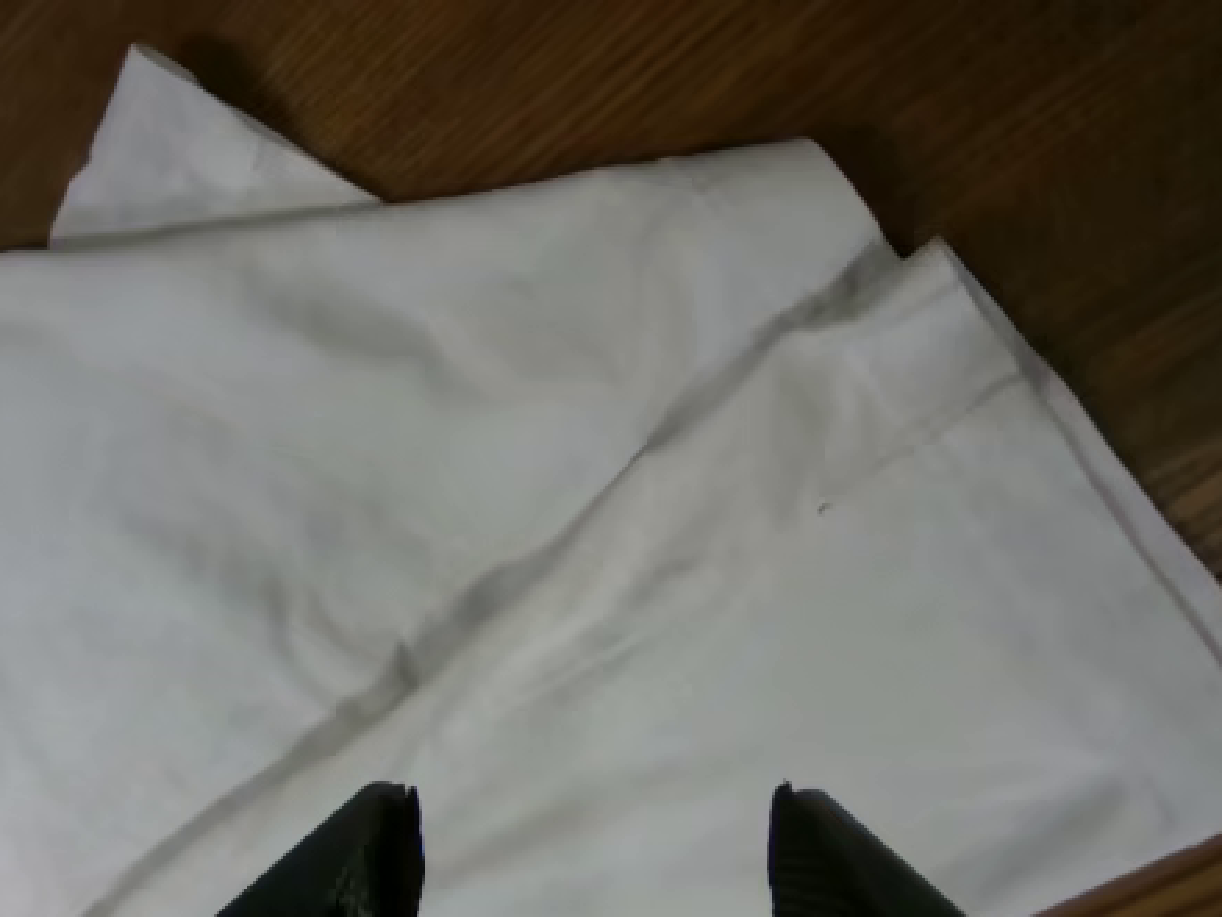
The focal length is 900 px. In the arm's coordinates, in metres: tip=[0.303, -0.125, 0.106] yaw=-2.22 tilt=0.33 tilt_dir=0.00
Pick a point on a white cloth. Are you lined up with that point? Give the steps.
White cloth: at (567, 498)
Spot straight below the gripper: (699, 564)
Gap right in the picture ≈ -0.031 m
Gap up in the picture ≈ 0.015 m
Picture right, in the arm's axes = (cos(yaw), sin(yaw)) = (cos(-2.22), sin(-2.22)) = (-0.605, -0.797)
Picture up, in the arm's axes = (-sin(yaw), cos(yaw)) = (0.797, -0.605)
Move = gap right · picture right + gap up · picture up = -0.031 · (-0.605, -0.797) + 0.015 · (0.797, -0.605) = (0.031, 0.016) m
New position = tip + move = (0.303, -0.125) + (0.031, 0.016) = (0.334, -0.109) m
Length of the move = √(0.031² + 0.016²) = 0.035 m
Lined up (within 0.02 m)? 0.035 ≥ 0.02, so no
